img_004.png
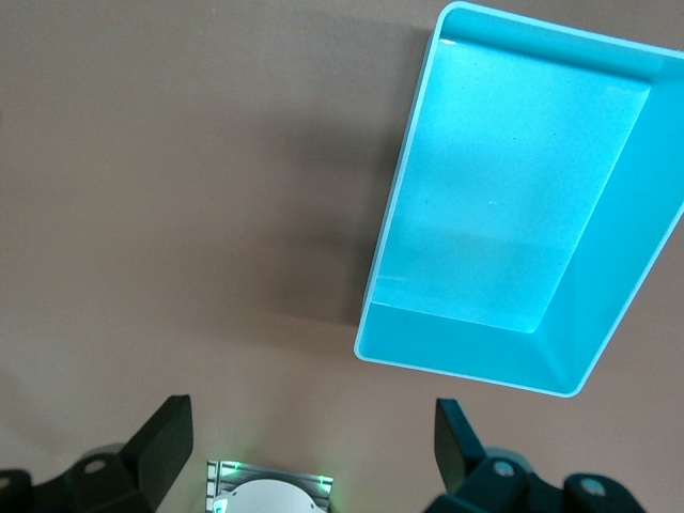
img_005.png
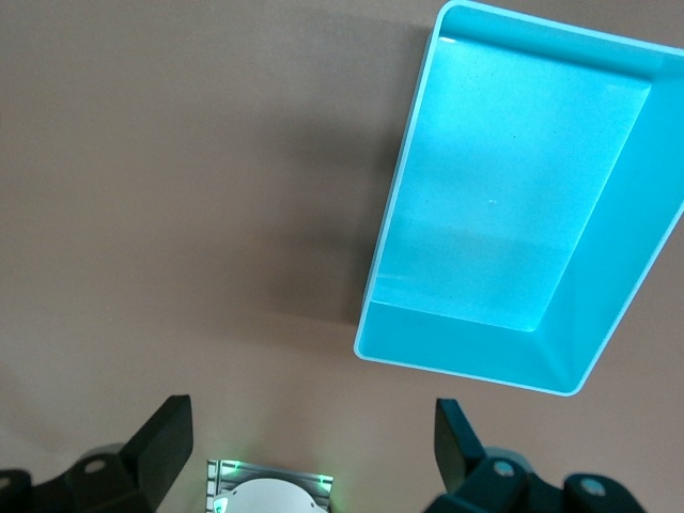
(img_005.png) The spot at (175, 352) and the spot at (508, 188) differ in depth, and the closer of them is the spot at (508, 188).
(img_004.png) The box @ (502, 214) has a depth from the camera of 17.9 inches.
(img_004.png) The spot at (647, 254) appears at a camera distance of 14.5 inches.
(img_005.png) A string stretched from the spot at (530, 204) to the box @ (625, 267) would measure 4.3 inches.
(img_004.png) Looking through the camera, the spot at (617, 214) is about 16.2 inches away.
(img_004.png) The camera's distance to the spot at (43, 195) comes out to 18.2 inches.
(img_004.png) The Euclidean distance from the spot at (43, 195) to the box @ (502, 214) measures 20.3 inches.
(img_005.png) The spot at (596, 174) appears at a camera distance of 17.0 inches.
